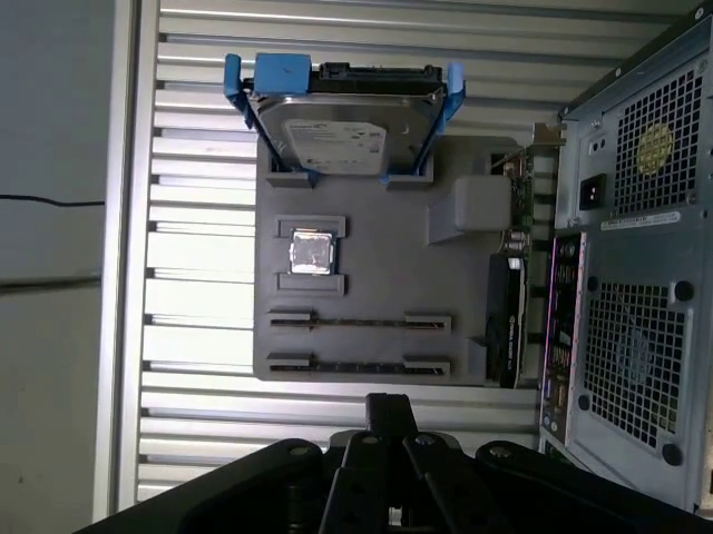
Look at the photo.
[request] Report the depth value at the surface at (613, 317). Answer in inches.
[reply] 10.9 in or so.
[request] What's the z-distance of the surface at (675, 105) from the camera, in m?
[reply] About 0.250 m from the camera.
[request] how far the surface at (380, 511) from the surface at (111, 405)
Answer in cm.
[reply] Looks like 36.4 cm.
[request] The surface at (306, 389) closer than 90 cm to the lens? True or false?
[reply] true
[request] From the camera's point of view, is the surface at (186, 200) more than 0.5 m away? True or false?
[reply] false
